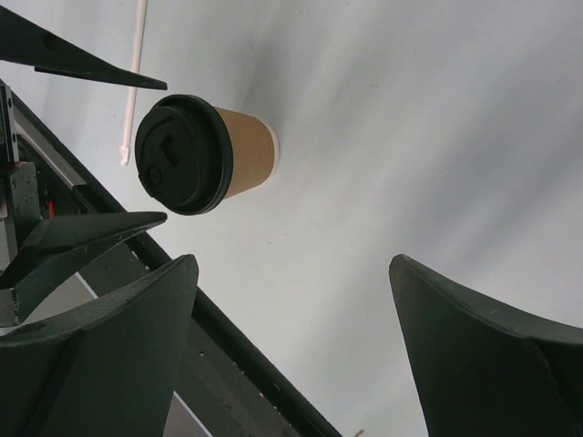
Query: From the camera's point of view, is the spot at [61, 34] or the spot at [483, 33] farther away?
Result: the spot at [61, 34]
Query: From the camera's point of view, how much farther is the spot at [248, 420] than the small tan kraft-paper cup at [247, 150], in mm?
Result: about 138 mm
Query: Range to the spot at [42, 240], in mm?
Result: about 206 mm
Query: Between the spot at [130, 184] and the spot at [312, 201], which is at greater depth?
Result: the spot at [130, 184]
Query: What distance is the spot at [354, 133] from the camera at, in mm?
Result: about 291 mm
